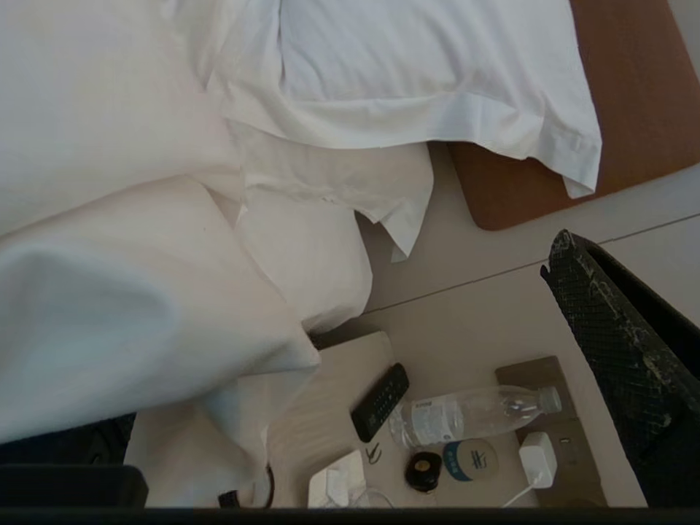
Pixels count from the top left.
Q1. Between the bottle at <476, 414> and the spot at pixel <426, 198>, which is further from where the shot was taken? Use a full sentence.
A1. Of the pair the spot at pixel <426, 198> and the bottle at <476, 414>, the one farther out is the spot at pixel <426, 198>.

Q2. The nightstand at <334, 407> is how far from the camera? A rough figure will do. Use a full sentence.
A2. The nightstand at <334, 407> has a depth from the camera of 61 cm.

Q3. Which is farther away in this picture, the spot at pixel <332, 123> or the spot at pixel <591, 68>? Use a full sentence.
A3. Of the spot at pixel <332, 123> and the spot at pixel <591, 68>, the one with the larger depth is the spot at pixel <591, 68>.

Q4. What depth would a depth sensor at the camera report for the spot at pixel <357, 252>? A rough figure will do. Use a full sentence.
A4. From the look of it, the spot at pixel <357, 252> is 66 cm from the camera.

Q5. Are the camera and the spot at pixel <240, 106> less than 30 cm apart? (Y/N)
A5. N.

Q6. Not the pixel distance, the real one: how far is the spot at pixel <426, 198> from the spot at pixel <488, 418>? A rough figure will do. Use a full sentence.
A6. A straight line from the spot at pixel <426, 198> to the spot at pixel <488, 418> would be 35 cm long.

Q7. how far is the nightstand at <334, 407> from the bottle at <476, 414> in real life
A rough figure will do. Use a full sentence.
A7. The segment joining the bottle at <476, 414> and the nightstand at <334, 407> has a length of 20 cm.

